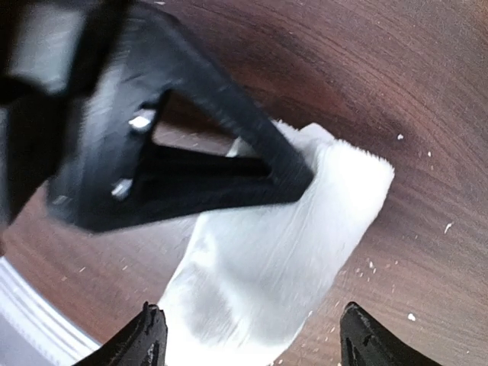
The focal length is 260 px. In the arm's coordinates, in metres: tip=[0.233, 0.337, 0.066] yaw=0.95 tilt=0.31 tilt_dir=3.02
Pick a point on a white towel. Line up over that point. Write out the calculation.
White towel: pixel (288, 245)
Spot straight below the gripper: (266, 262)
Offset right in the image ≈ 0.014 m
Offset up in the image ≈ 0.026 m
Image right, in the arm's axes = (cos(yaw), sin(yaw)) = (cos(0.95), sin(0.95)) = (0.582, 0.813)
Image up, in the arm's axes = (-sin(yaw), cos(yaw)) = (-0.813, 0.582)
Move = offset right · image right + offset up · image up = 0.014 · (0.582, 0.813) + 0.026 · (-0.813, 0.582) = (-0.013, 0.027) m
Target = tip + move = (0.233, 0.337) + (-0.013, 0.027) = (0.220, 0.364) m
Distance to move = √((-0.013)² + 0.027²) = 0.030 m
Already lined up (within 0.02 m)? 0.030 ≥ 0.02, so no
